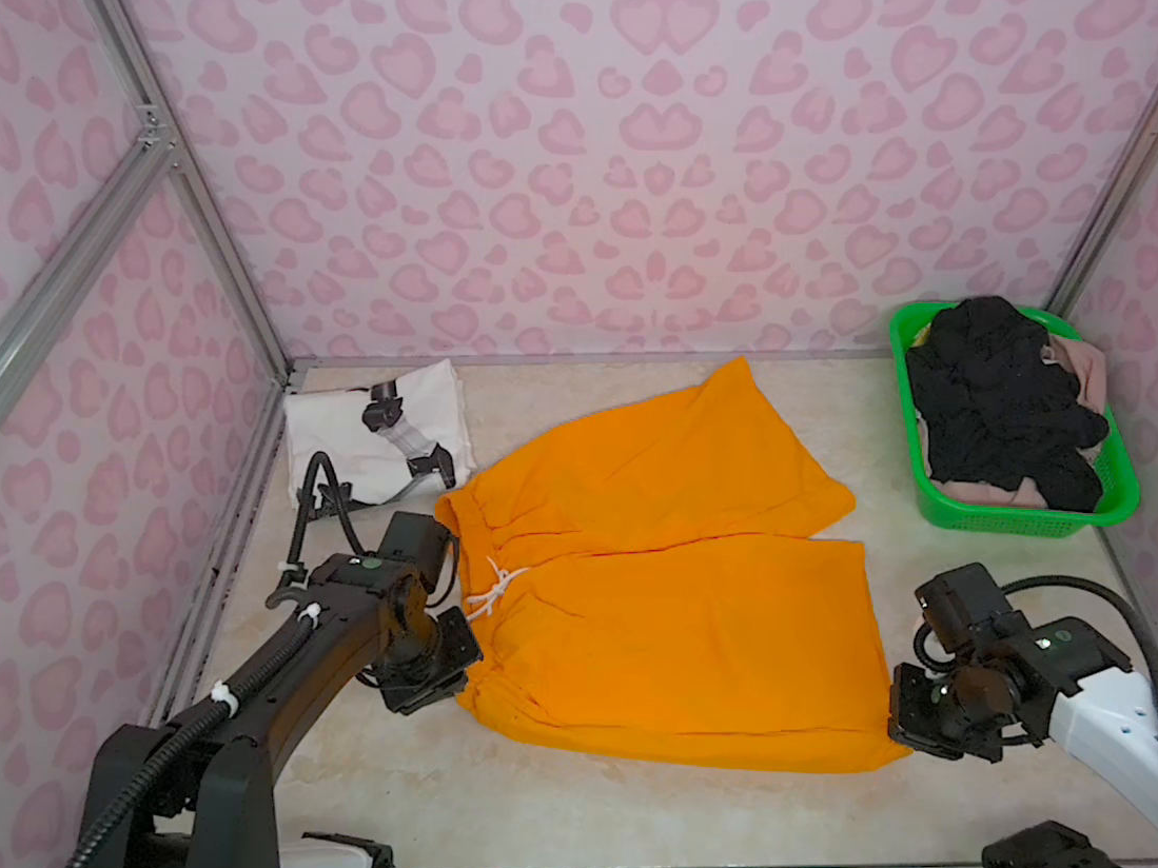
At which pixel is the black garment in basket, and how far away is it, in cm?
(998, 413), 102.0 cm
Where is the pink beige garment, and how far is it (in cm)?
(1088, 365), 105.5 cm
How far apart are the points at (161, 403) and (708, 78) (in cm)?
78.0
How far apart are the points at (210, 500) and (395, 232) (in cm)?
45.3
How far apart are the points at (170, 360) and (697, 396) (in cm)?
70.2
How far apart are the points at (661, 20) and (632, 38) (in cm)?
3.7
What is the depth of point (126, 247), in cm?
93.4
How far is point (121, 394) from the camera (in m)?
0.908
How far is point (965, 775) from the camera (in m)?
0.834
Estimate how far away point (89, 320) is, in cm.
85.1
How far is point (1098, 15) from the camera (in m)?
0.879
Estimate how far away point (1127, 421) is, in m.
1.051
